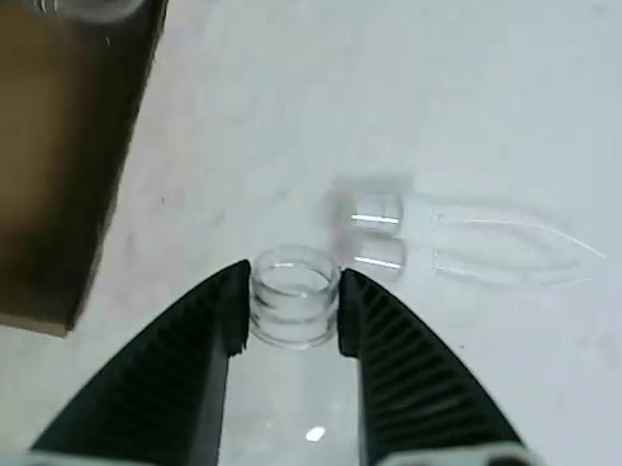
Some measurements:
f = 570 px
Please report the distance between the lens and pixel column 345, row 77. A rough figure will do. 11 in.
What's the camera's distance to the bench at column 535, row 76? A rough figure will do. 13 in.
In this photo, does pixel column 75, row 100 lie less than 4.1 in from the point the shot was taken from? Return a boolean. False
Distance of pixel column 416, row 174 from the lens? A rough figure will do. 12 in.
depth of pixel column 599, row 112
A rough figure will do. 13 in.
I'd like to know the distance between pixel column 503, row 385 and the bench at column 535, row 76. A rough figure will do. 7 in.
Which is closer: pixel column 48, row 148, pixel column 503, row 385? Pixel column 48, row 148.
